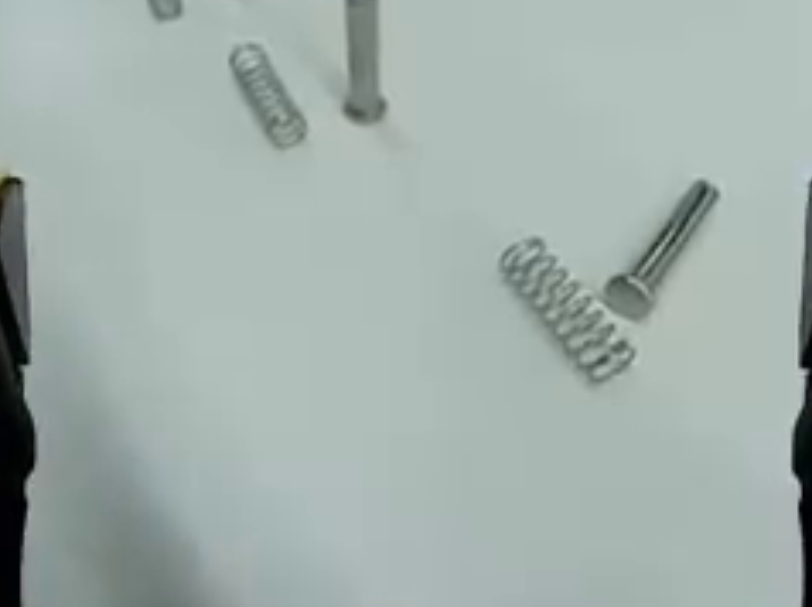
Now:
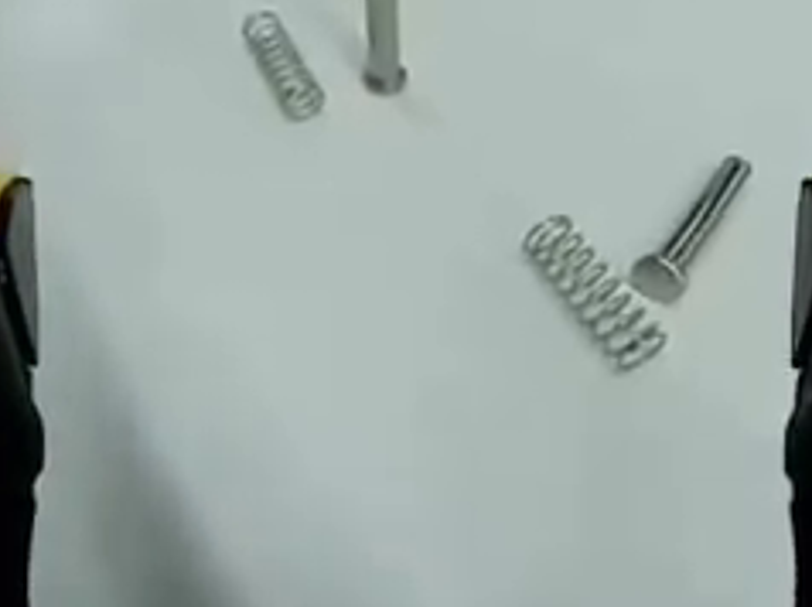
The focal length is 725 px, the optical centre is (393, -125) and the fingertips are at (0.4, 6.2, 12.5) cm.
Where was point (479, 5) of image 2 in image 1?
[456, 38]
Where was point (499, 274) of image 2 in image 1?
[475, 295]
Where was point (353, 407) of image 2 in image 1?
[335, 419]
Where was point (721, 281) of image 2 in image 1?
[688, 299]
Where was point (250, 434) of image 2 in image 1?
[236, 445]
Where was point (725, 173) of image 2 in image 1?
[693, 196]
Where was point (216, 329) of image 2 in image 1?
[202, 345]
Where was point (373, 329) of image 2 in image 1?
[355, 345]
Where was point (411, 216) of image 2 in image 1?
[390, 239]
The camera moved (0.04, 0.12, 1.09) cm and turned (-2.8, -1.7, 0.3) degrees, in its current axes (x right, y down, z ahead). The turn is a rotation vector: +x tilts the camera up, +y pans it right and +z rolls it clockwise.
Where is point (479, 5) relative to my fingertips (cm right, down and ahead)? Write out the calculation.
Same point in image 1: (456, 38)
Lens distortion: small
With the camera's turn undone = (456, 38) rotated by (2.8, 1.7, -0.3) degrees = (478, 1)
Shift in y = 1 - 5 = -4 px, too small to triangulate
Depth ≈ 31.2 cm
Right of the camera = (x - centre x) · depth / focal length = (479 - 393) · 31.2 / 725 = 3.7 cm
Down from the camera = (y - centre y) · depth / focal length = (5 - (-125)) · 31.2 / 725 = 5.6 cm
Offset = (right, down, depth) - fingertips = (3.7, 5.6, 31.2) - (0.4, 6.2, 12.5) = (3.3, -0.6, 18.7) cm
Between the fingers? no
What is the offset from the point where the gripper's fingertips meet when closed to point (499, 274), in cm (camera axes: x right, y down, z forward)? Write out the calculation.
Same point in image 1: (475, 295)
Lens distortion: too large to triangulate
Depth ≈ 18.6 cm
Right of the camera ≈ 3.1 cm
Down from the camera ≈ 11.6 cm
Offset = (right, down, depth) - fingertips = (3.1, 11.6, 18.6) - (0.4, 6.2, 12.5) = (2.7, 5.4, 6.1) cm
Between the fingers? no
